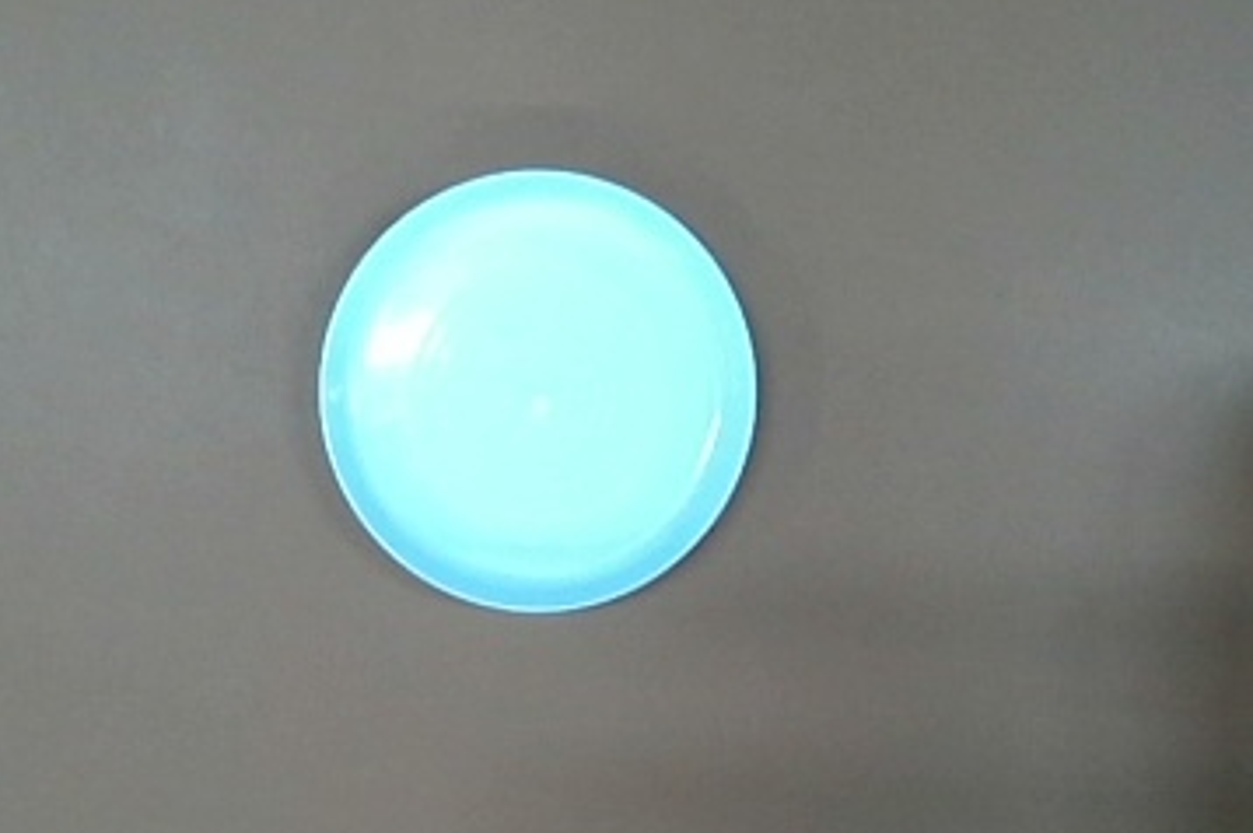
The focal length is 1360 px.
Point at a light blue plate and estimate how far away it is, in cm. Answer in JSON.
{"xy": [540, 358], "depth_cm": 58.5}
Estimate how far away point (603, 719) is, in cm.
61.5
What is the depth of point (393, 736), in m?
0.61
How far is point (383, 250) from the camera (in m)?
0.57
